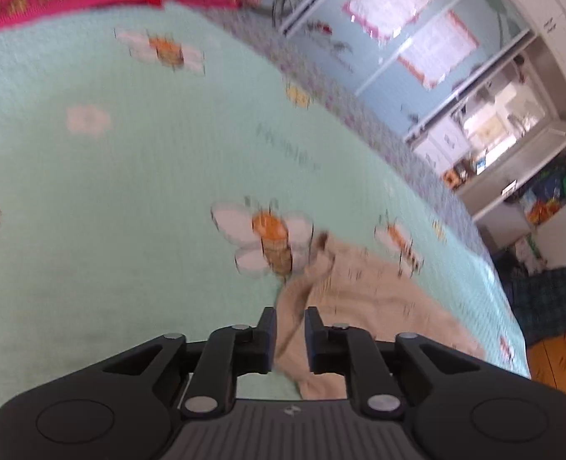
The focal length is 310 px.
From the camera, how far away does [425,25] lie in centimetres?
167.8

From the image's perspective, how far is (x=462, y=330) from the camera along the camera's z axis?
0.50m

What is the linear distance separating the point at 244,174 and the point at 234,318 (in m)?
0.18

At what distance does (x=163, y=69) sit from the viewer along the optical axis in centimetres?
36.9

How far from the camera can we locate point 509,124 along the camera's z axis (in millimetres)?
2344

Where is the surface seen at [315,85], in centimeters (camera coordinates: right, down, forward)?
(10.2, -46.6, 91.0)

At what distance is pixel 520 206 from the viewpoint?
7.544 ft

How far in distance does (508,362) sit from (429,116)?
2.03 m

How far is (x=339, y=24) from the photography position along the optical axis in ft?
5.91

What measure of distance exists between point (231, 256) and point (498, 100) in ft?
10.40

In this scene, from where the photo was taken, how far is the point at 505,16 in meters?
1.43

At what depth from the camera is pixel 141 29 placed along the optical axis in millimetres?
401

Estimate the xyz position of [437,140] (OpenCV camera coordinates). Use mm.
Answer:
(1221, -717, 2159)

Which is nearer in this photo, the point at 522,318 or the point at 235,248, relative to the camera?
the point at 235,248

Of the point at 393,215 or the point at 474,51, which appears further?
the point at 474,51

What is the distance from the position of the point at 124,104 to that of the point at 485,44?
2518 millimetres

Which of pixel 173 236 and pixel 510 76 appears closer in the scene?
pixel 173 236

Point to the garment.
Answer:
(362, 302)
